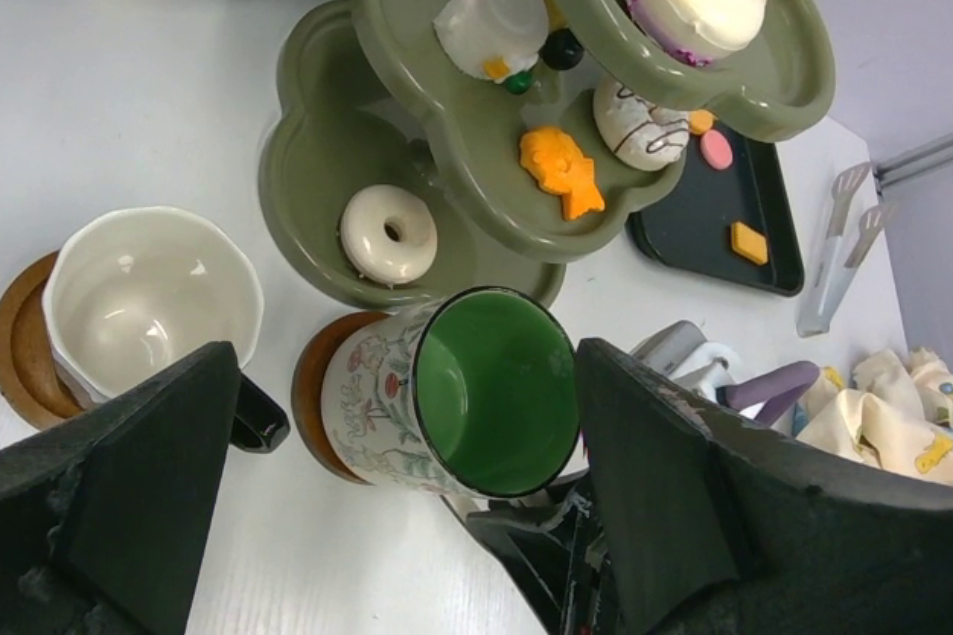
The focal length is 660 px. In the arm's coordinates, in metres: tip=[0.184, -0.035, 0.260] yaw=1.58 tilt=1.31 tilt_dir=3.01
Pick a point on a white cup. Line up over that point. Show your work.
White cup: at (154, 283)
Where the gripper would land: (185, 463)
Offset right in the image ≈ -0.034 m
Offset up in the image ≈ 0.082 m
Image right, in the arm's axes = (cos(yaw), sin(yaw)) = (cos(1.58), sin(1.58)) = (-0.009, 1.000)
Image up, in the arm's axes = (-sin(yaw), cos(yaw)) = (-1.000, -0.009)
Move = offset right · image right + offset up · image up = -0.034 · (-0.009, 1.000) + 0.082 · (-1.000, -0.009) = (-0.082, -0.035) m
Target = tip + move = (0.184, -0.035) + (-0.082, -0.035) = (0.102, -0.070) m
Distance to move = √((-0.082)² + (-0.035)²) = 0.089 m
Lined up to begin with (within 0.02 m)? 0.089 ≥ 0.02, so no
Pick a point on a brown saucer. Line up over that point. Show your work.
Brown saucer: at (315, 357)
Where the gripper would land: (185, 463)
Offset right in the image ≈ 0.070 m
Offset up in the image ≈ 0.067 m
Image right, in the arm's axes = (cos(yaw), sin(yaw)) = (cos(1.58), sin(1.58)) = (-0.009, 1.000)
Image up, in the arm's axes = (-sin(yaw), cos(yaw)) = (-1.000, -0.009)
Move = offset right · image right + offset up · image up = 0.070 · (-0.009, 1.000) + 0.067 · (-1.000, -0.009) = (-0.068, 0.069) m
Target = tip + move = (0.184, -0.035) + (-0.068, 0.069) = (0.116, 0.034) m
Distance to move = √((-0.068)² + 0.069²) = 0.097 m
Lined up to begin with (within 0.02 m)? 0.097 ≥ 0.02, so no
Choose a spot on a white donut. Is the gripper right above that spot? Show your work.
White donut: at (387, 223)
Where the gripper would land: (185, 463)
Offset right in the image ≈ 0.106 m
Offset up in the image ≈ 0.158 m
Image right, in the arm's axes = (cos(yaw), sin(yaw)) = (cos(1.58), sin(1.58)) = (-0.009, 1.000)
Image up, in the arm's axes = (-sin(yaw), cos(yaw)) = (-1.000, -0.009)
Move = offset right · image right + offset up · image up = 0.106 · (-0.009, 1.000) + 0.158 · (-1.000, -0.009) = (-0.159, 0.105) m
Target = tip + move = (0.184, -0.035) + (-0.159, 0.105) = (0.025, 0.070) m
Distance to move = √((-0.159)² + 0.105²) = 0.191 m
Lined up (within 0.02 m)? 0.191 ≥ 0.02, so no
